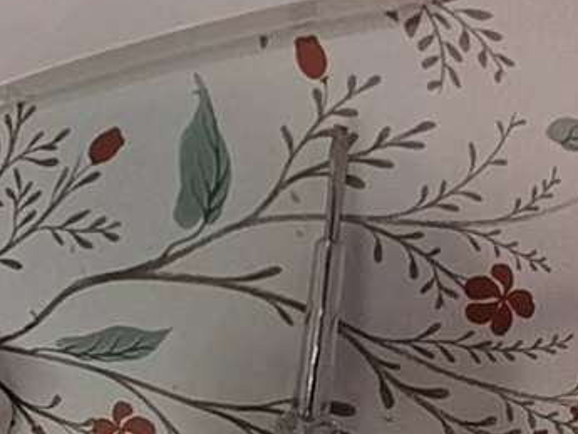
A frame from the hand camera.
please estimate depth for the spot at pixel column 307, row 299 116 millimetres
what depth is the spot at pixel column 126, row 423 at 122 millimetres
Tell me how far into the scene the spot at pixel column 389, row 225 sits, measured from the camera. 114 millimetres
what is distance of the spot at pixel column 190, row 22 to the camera 103 millimetres
